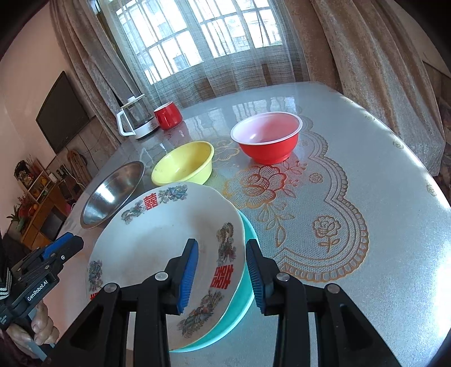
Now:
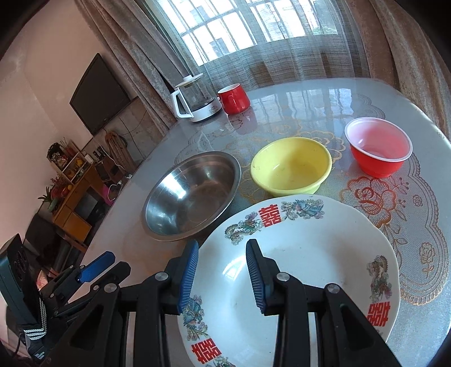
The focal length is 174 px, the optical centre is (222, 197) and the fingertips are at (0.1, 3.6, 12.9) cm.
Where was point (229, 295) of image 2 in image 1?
[120, 259]
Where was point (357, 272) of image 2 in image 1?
[211, 240]
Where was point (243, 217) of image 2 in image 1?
[133, 204]
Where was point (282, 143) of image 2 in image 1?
[183, 148]
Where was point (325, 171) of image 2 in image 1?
[203, 163]
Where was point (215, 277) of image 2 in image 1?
[112, 247]
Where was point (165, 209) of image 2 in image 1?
[99, 211]
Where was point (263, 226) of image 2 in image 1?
[145, 209]
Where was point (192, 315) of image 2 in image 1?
[95, 273]
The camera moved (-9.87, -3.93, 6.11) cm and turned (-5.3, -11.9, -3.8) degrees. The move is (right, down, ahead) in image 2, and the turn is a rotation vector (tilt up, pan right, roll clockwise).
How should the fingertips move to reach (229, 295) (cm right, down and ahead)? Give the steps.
Same point in image 1: (120, 259)
Lens distortion: too large to triangulate
Estimated depth ~ 15.3 cm
Right of the camera ~ 0.7 cm
Down from the camera ~ 9.7 cm
Offset = (right, down, depth) - fingertips = (0.7, 9.7, 15.3) - (0.1, 3.6, 12.9) = (0.6, 6.1, 2.4) cm
Between the fingers? no
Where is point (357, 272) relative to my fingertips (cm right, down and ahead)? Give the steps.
Same point in image 1: (211, 240)
Lens distortion: too large to triangulate
Estimated depth ~ 10.9 cm
Right of the camera ~ 12.2 cm
Down from the camera ~ 6.8 cm
Offset = (right, down, depth) - fingertips = (12.2, 6.8, 10.9) - (0.1, 3.6, 12.9) = (12.1, 3.2, -2.0) cm
Between the fingers? no
